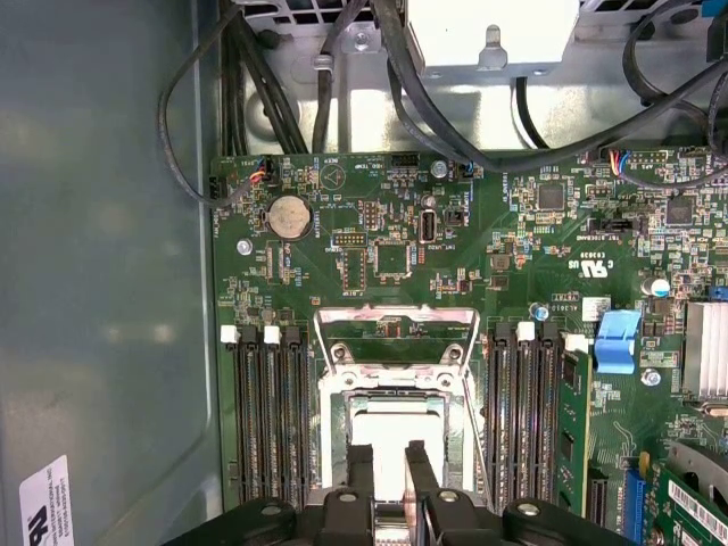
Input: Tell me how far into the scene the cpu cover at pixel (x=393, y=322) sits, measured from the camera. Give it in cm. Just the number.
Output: 21.9
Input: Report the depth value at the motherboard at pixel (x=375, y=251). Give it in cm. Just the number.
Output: 21.7
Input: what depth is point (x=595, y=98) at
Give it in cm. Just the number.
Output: 21.7
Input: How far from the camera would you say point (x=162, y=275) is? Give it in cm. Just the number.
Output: 18.2
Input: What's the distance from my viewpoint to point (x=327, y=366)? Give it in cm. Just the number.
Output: 22.1
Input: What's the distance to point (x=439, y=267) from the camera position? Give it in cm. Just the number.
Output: 21.6
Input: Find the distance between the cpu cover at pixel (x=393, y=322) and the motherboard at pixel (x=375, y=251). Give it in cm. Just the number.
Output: 3.5
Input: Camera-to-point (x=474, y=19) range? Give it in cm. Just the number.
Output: 12.8
